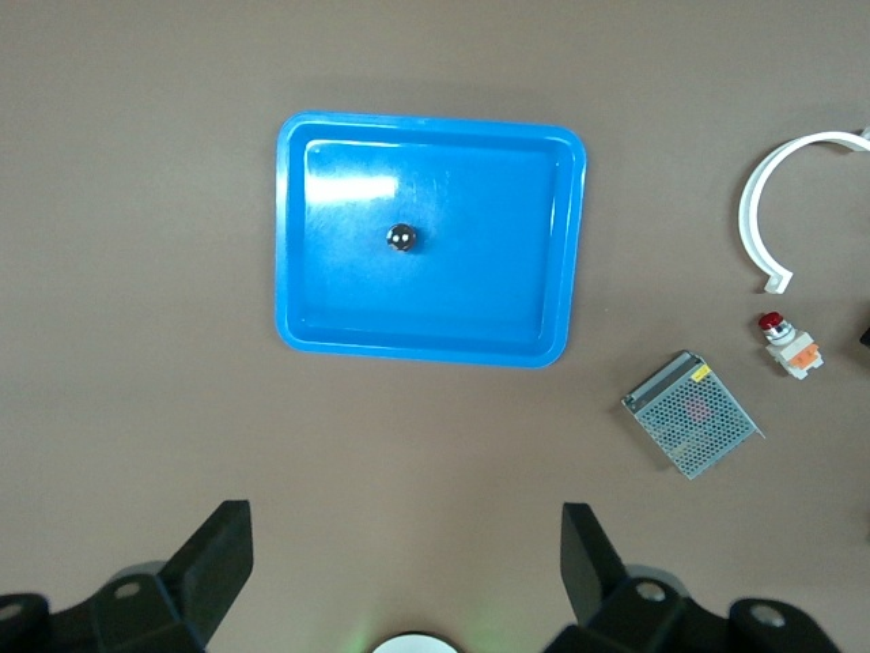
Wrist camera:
### Estimate the width of the blue tray near x=469, y=282: is it below 0.2 meters? Yes or no?
No

### The blue tray near x=469, y=282 remains still. In the picture, must the white clip travel down or up to get to it?
Down

### which direction does the blue tray near x=469, y=282 need to be dragged to reach the white clip, right or left?
Right

